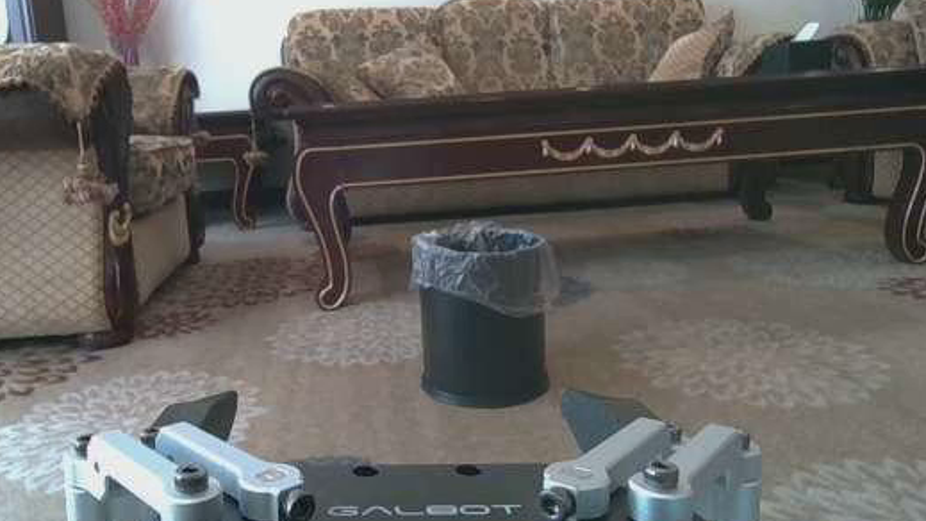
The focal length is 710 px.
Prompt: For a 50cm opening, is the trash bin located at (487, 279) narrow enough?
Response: Yes.

